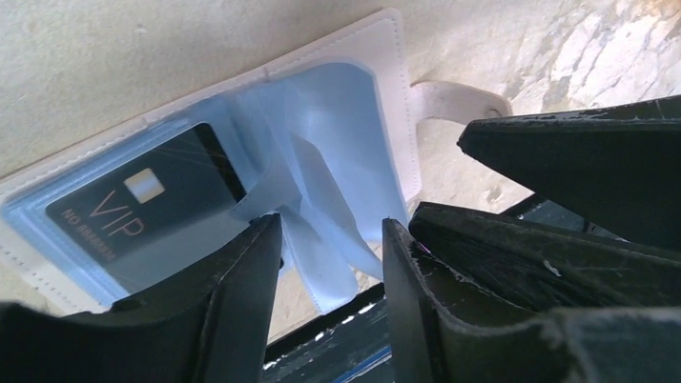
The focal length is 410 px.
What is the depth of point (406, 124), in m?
0.194
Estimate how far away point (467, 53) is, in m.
0.197
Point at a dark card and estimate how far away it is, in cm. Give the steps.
Pixel: (175, 187)
Opposite edges: (75, 240), (227, 159)
Size in pixels = √((227 − 75)² + (240 − 159)²) = 172 px
Actual size ≈ 5.5 cm
Distance from the camera = focal length × actual size / size in pixels = 410 × 5.5 / 172 = 13.1 cm
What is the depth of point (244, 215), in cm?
16.2
